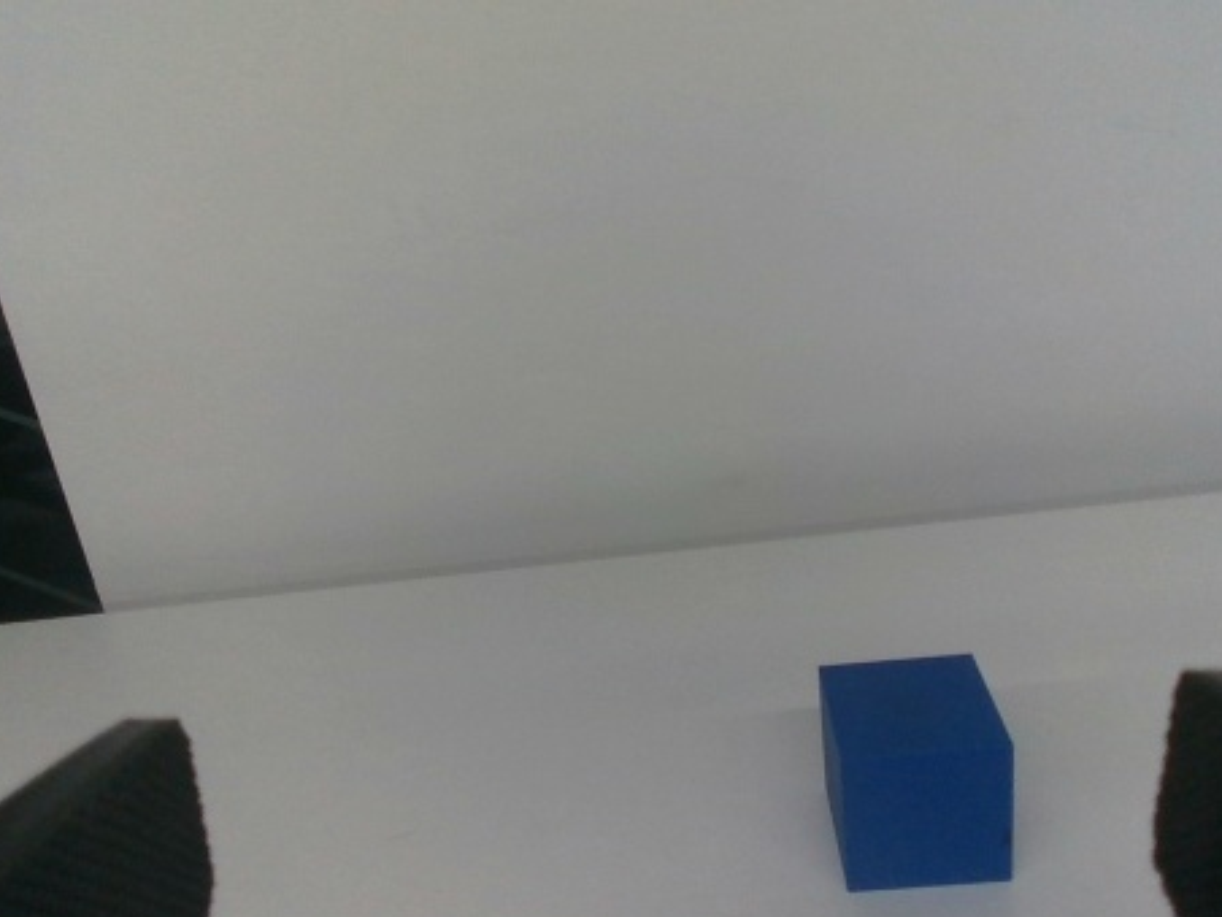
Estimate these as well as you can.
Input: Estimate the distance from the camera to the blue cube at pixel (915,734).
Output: 35.8 centimetres or so.
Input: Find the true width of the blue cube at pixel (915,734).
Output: Probably around 5.3 centimetres.
